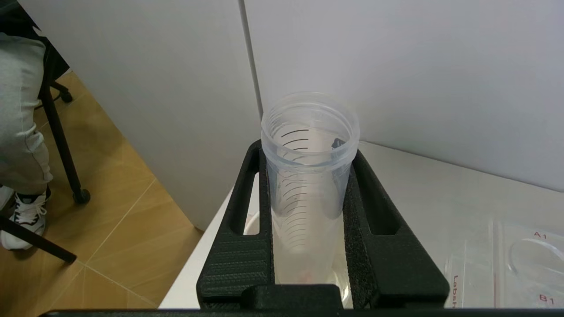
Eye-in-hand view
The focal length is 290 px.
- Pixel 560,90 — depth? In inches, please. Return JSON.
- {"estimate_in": 8.1}
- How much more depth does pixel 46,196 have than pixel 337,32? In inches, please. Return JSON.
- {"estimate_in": 35.5}
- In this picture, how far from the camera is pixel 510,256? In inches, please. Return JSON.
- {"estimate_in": 9.1}
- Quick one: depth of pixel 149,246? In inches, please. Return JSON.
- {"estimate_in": 41.9}
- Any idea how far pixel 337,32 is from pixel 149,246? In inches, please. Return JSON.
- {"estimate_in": 42.4}
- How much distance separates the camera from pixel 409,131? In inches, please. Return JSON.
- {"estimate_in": 11.5}
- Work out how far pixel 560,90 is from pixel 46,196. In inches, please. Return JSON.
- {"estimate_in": 59.2}
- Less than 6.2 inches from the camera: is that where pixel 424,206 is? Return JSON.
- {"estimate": false}
